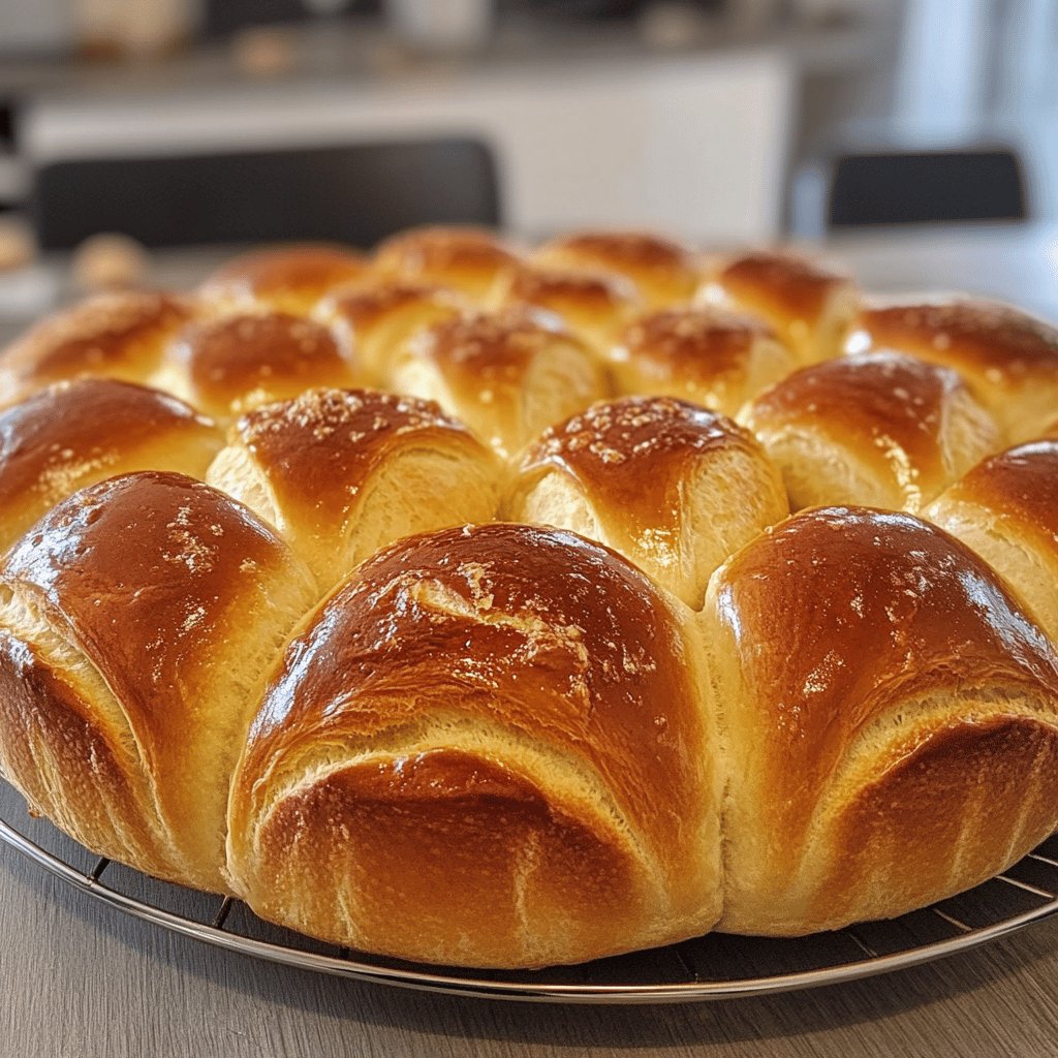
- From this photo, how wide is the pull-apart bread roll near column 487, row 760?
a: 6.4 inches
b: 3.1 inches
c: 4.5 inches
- b
